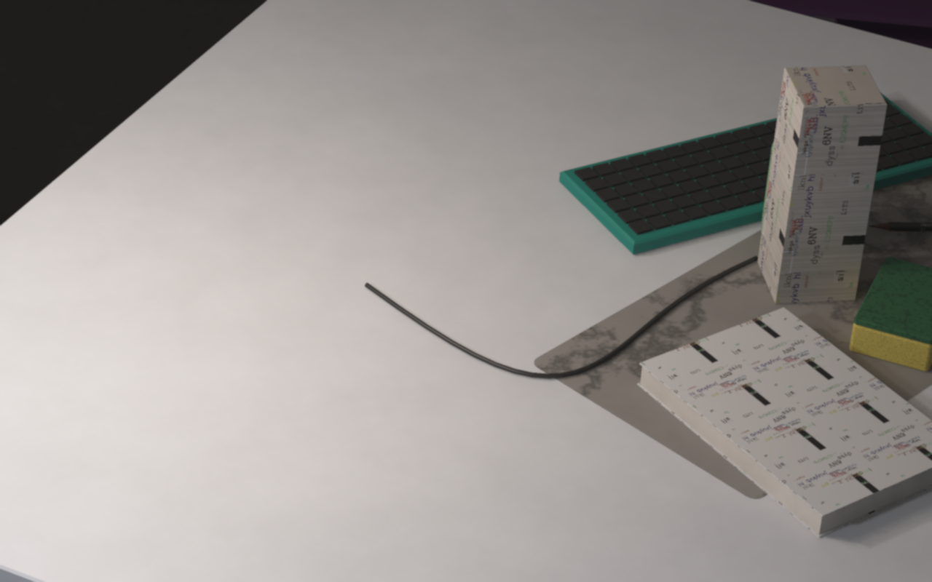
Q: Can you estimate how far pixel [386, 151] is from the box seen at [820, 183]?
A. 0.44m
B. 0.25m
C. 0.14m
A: A.
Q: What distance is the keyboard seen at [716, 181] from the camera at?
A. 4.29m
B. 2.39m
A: B.
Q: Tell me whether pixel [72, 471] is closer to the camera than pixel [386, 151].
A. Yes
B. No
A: A.
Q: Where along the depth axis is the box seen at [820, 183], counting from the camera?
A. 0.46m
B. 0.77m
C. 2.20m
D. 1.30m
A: C.
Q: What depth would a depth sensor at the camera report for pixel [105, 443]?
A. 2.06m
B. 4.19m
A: A.
